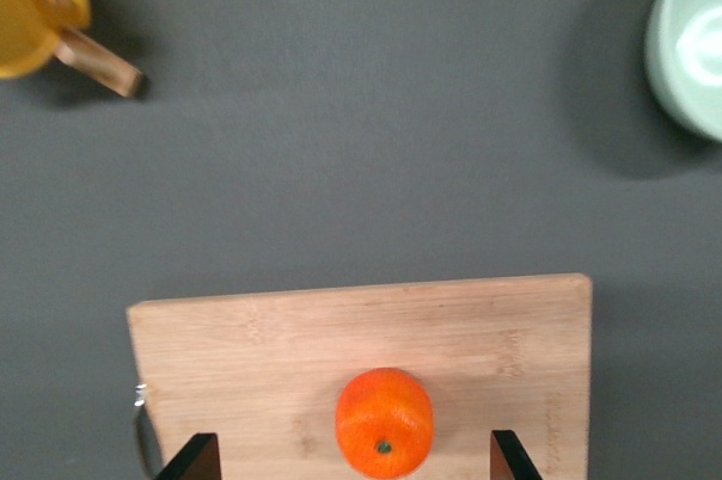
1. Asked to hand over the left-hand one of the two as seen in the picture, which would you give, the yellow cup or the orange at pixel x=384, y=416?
The yellow cup.
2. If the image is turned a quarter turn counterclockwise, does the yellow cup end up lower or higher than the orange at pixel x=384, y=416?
Lower.
